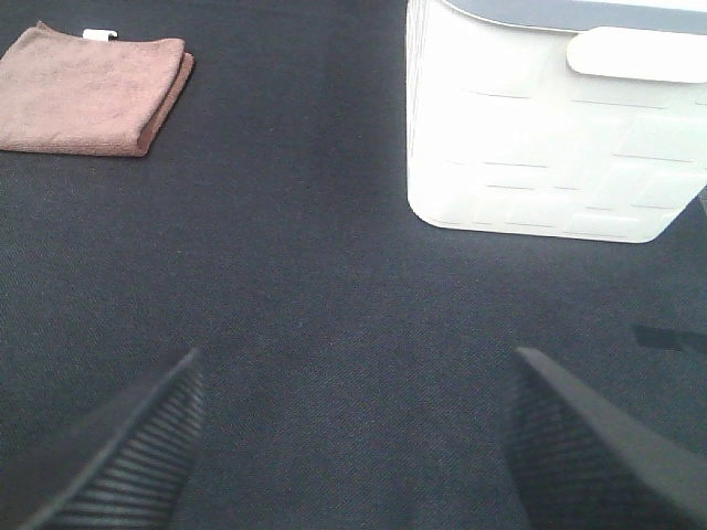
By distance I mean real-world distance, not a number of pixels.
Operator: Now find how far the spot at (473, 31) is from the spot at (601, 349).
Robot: 23.8cm
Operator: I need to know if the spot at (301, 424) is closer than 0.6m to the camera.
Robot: Yes
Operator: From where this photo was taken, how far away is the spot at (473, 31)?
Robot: 30.7cm
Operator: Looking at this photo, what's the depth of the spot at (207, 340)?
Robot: 38.4cm
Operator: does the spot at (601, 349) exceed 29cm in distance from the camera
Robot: Yes
